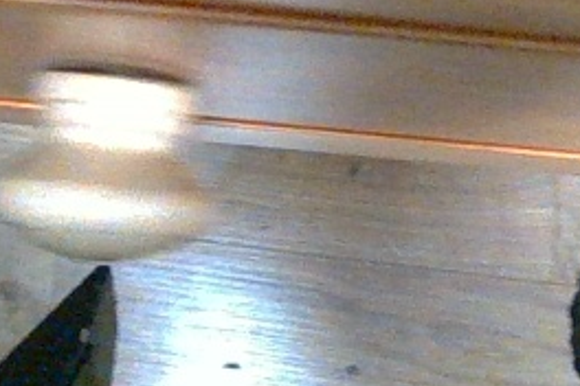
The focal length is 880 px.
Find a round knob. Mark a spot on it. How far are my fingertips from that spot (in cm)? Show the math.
Where the fingertips would meet: at (326, 290), depth ≈ 10.0 cm
Round knob: at (106, 165), depth ≈ 9.3 cm
Forward = object depth - fingertip depth = 9.3 - 10.0 = -0.7 cm
Right of the fingertips ≈ -2.4 cm
Down from the fingertips ≈ -1.5 cm
Distance = sqrt(forward^2 + right^2 + down^2) = sqrt((-0.7)^2 + (-2.4)^2 + (-1.5)^2) = 2.9 cm
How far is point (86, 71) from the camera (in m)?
0.095
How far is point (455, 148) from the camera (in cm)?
13.3
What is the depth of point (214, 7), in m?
0.084
